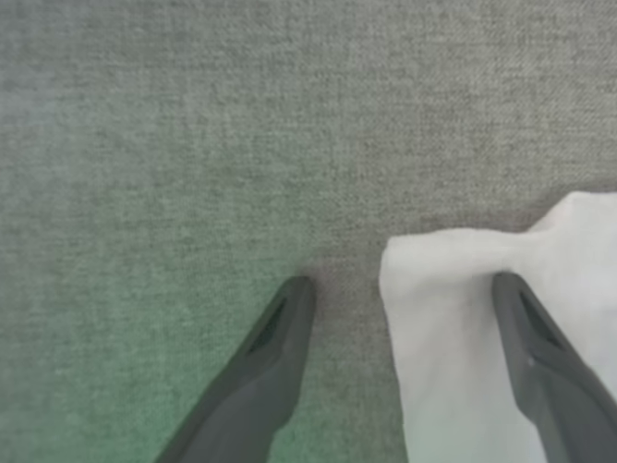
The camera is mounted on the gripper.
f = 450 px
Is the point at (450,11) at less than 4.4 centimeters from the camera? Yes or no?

no

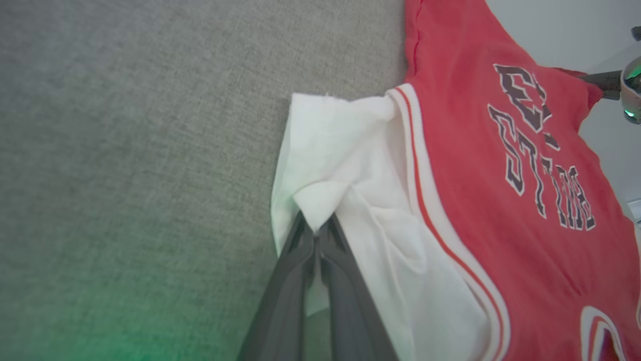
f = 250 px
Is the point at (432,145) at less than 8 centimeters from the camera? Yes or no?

no

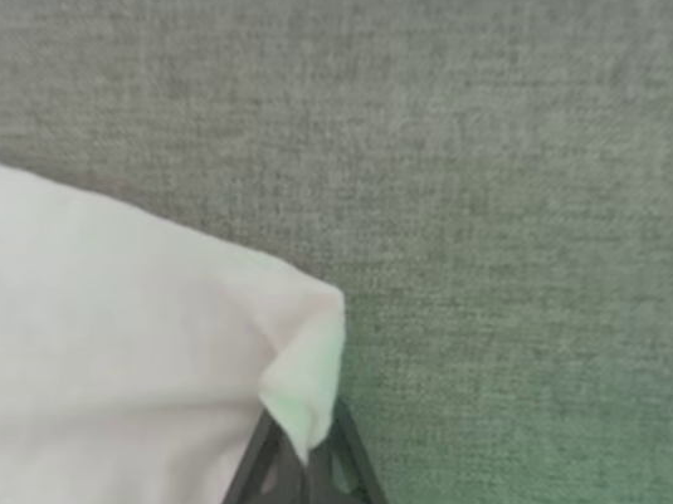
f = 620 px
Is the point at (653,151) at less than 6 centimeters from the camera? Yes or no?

no

